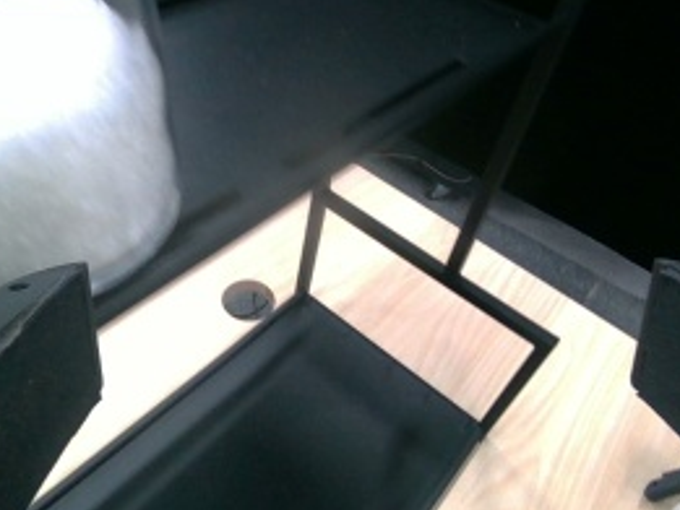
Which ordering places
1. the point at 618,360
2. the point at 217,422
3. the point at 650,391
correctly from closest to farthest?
the point at 650,391 → the point at 217,422 → the point at 618,360

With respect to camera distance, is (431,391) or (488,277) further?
(488,277)

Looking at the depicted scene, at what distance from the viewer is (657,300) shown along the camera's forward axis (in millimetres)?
92

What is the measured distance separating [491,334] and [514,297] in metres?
0.06

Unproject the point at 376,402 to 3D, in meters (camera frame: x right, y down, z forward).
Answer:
(0.028, 0.117, 0.454)

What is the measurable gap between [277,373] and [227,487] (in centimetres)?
9.9

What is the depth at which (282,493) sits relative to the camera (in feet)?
1.29

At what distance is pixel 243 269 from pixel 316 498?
229 mm

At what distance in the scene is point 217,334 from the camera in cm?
48.6

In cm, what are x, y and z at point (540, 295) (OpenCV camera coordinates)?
(20.1, 4.0, 58.1)

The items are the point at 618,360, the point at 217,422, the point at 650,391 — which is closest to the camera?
the point at 650,391

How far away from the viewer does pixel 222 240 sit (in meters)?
0.17

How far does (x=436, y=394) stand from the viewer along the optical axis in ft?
1.53

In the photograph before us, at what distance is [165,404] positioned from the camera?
0.42 metres

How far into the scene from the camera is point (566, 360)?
0.53 m

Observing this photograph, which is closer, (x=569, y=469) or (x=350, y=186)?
(x=569, y=469)

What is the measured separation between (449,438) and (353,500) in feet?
0.30

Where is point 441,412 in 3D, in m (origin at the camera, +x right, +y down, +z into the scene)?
(0.080, 0.125, 0.457)

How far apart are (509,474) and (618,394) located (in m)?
0.14

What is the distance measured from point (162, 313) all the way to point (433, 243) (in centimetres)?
28.9

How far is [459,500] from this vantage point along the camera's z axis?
41.7cm

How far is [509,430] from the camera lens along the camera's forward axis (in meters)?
0.47

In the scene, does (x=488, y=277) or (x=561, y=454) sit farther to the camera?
(x=488, y=277)
